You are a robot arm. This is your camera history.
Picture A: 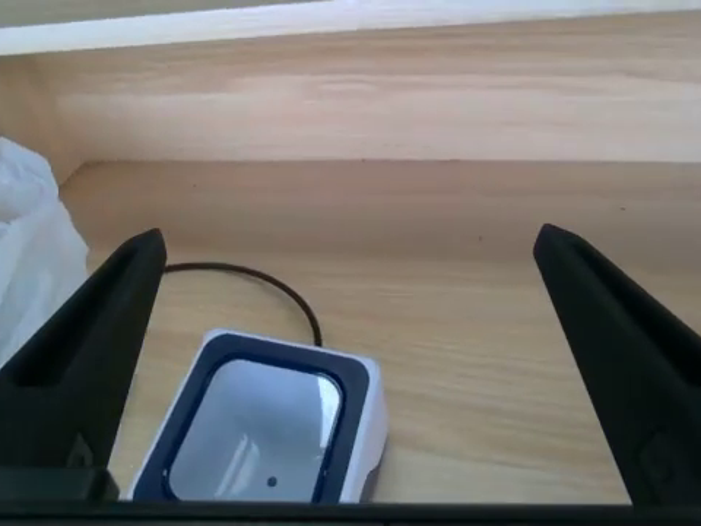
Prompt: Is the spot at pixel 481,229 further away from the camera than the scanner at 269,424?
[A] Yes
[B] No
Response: A

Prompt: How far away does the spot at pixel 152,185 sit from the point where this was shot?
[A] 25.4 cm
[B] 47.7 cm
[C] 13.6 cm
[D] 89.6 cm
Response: B

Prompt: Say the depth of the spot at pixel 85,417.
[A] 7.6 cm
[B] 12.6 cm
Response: A

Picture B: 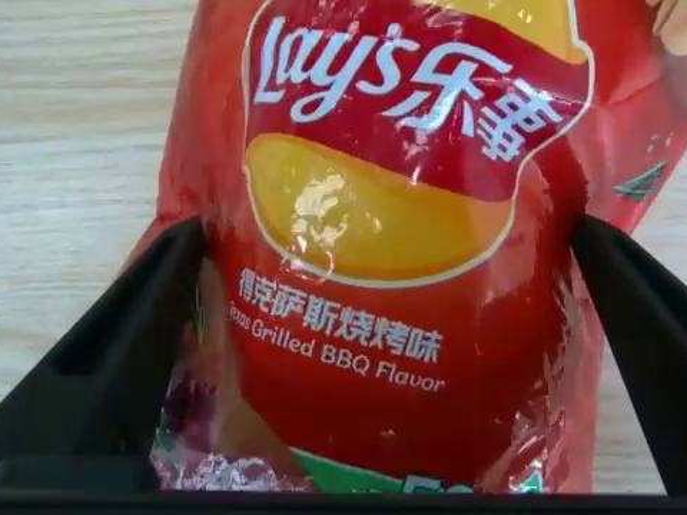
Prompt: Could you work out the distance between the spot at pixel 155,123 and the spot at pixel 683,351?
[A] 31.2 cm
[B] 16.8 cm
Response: B

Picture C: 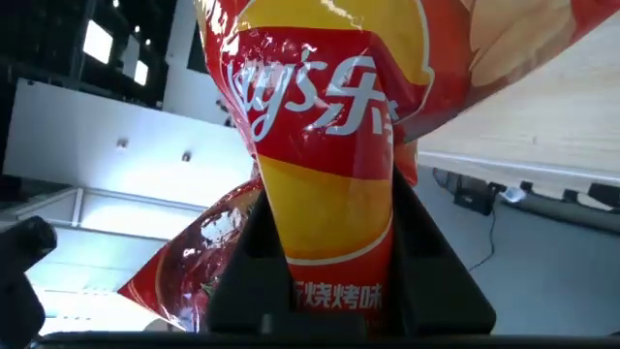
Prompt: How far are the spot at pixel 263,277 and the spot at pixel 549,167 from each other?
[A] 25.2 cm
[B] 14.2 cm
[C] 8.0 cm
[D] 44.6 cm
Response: A

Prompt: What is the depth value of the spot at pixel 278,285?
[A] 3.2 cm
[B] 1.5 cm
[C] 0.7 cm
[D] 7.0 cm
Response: D

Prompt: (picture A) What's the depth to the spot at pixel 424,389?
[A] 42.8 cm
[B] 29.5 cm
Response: B

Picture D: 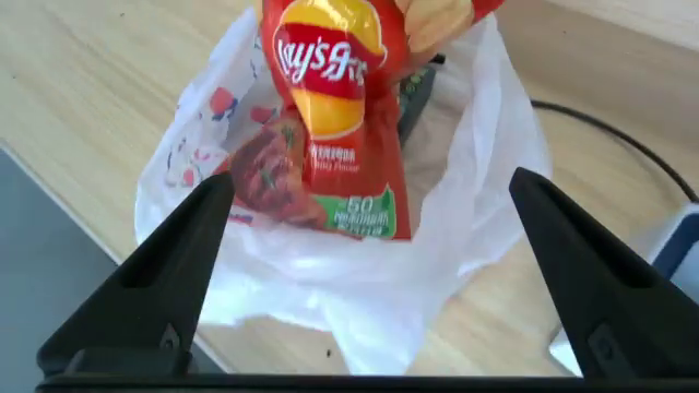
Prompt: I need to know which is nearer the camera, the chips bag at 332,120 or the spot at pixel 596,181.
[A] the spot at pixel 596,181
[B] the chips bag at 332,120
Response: B

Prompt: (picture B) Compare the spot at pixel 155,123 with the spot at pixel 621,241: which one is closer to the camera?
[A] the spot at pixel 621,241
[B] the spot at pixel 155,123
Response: A

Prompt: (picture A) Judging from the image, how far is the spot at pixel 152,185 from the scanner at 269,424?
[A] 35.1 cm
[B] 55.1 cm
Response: A

